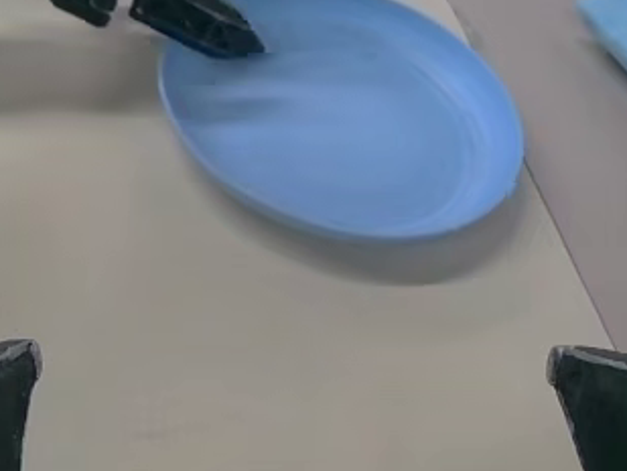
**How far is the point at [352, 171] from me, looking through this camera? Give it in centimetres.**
40.0 centimetres or so.

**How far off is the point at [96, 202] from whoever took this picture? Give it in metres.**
0.349 metres or so.

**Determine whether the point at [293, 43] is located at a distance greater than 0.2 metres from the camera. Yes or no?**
yes

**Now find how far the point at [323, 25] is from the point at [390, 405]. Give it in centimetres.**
Approximately 23.7 centimetres.

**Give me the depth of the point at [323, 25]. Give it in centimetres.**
Close to 46.7 centimetres.

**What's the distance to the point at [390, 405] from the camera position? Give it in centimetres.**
I'd estimate 32.6 centimetres.

